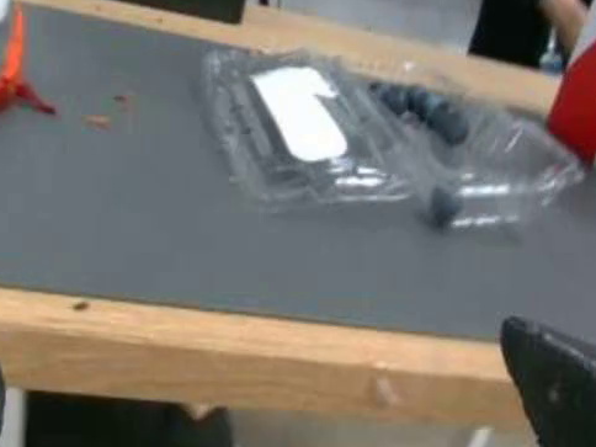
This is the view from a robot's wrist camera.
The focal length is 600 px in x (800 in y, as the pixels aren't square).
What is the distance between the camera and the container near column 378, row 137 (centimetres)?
39.7
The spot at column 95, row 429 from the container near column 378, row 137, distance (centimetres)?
96.3
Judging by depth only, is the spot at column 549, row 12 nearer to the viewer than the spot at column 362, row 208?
no
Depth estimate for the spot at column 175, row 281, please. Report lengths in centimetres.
24.8
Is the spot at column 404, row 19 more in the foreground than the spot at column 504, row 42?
no
